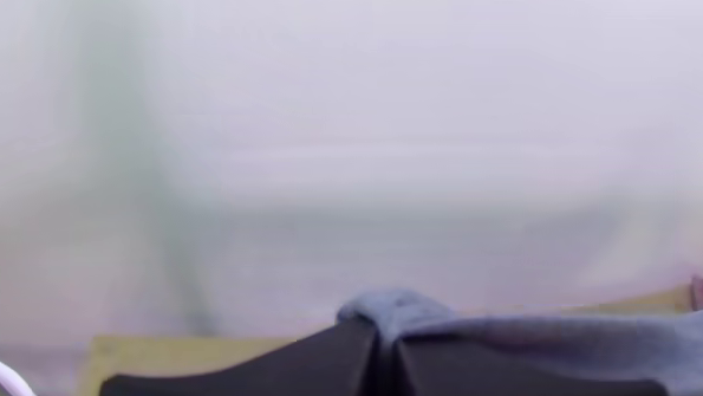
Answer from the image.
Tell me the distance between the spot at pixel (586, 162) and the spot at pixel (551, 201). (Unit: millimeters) It comes to 75 millimetres.
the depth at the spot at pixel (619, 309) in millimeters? Approximately 512 millimetres.
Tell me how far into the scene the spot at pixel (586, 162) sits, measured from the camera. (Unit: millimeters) I'd estimate 486 millimetres.
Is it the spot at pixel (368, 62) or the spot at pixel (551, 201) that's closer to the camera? The spot at pixel (368, 62), it seems.
